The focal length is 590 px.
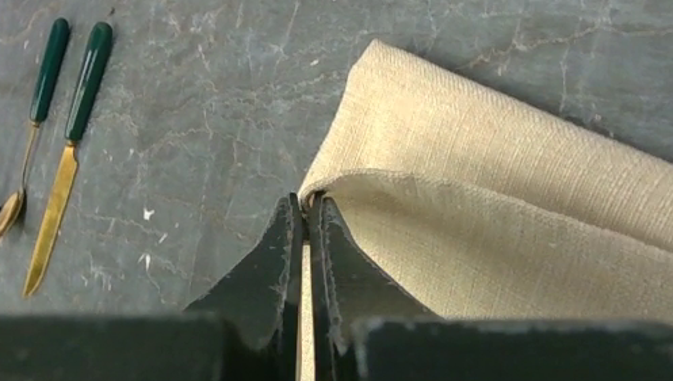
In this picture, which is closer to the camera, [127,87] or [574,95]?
[574,95]

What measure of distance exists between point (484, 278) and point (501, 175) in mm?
28

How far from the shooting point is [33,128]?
0.457 metres

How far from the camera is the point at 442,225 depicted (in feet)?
0.517

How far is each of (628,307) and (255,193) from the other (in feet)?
0.498

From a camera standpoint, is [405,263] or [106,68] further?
[106,68]

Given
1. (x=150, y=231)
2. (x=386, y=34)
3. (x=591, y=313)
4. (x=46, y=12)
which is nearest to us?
(x=591, y=313)

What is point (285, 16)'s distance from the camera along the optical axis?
252 mm

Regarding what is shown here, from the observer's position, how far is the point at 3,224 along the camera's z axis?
1.495 feet

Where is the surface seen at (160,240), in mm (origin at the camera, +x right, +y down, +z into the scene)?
(-89, 25, 296)

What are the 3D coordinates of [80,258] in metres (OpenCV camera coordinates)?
(-0.158, 0.041, 0.359)

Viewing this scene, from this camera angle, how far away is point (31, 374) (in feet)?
0.107

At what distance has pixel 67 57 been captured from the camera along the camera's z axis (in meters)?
0.436

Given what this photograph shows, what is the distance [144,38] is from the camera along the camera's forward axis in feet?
1.136

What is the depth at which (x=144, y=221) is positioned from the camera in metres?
0.311

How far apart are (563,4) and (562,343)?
152 mm

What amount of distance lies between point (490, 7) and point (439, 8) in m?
0.020

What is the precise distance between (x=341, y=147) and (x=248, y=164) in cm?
6.1

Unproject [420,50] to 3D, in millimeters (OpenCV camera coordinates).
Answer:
(28, -48, 197)

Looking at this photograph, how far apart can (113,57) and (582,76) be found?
0.309 metres

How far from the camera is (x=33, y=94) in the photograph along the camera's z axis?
1.565 ft

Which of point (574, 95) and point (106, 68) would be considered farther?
point (106, 68)

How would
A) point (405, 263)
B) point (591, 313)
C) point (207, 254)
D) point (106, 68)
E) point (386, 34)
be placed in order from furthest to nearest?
point (106, 68)
point (207, 254)
point (386, 34)
point (405, 263)
point (591, 313)
